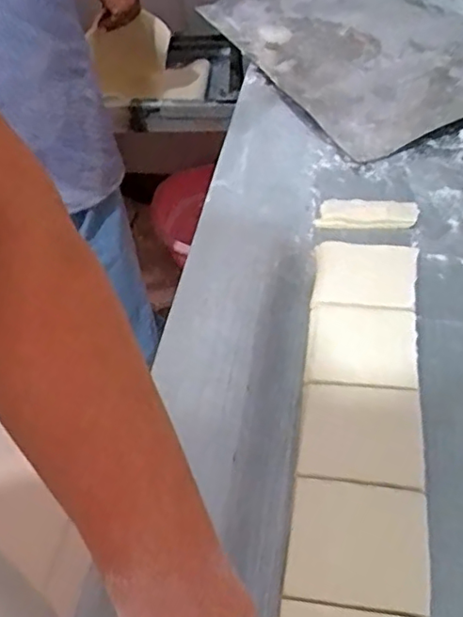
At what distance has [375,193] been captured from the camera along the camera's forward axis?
625 millimetres

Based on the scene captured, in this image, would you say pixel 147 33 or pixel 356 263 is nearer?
pixel 356 263

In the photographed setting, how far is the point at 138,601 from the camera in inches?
10.72

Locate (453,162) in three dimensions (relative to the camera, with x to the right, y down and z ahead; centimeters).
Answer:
(23.3, -15.4, 64.2)

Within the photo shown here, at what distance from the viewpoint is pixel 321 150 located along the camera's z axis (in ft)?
2.222

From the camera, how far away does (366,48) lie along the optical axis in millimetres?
798

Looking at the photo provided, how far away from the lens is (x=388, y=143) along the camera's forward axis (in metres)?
0.668

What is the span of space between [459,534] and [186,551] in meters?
0.201

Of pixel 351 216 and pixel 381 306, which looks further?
pixel 351 216

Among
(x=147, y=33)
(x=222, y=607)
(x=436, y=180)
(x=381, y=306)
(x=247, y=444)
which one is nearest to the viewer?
(x=222, y=607)

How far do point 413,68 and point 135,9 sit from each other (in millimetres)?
566

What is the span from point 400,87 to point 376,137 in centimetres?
9.7

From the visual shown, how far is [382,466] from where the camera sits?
1.287 ft

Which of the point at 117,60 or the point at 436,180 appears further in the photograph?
the point at 117,60

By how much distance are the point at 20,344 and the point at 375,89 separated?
0.584 metres

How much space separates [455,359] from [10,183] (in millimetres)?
354

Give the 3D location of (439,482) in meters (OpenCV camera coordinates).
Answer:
(0.144, 0.120, 0.413)

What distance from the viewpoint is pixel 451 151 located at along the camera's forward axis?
0.664m

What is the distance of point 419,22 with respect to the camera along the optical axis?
34.39 inches

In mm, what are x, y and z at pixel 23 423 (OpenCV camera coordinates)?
(-108, 60, 307)

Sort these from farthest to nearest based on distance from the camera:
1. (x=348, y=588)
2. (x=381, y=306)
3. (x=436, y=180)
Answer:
(x=436, y=180)
(x=381, y=306)
(x=348, y=588)

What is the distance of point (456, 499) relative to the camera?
404mm

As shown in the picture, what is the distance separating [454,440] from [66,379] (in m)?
0.284
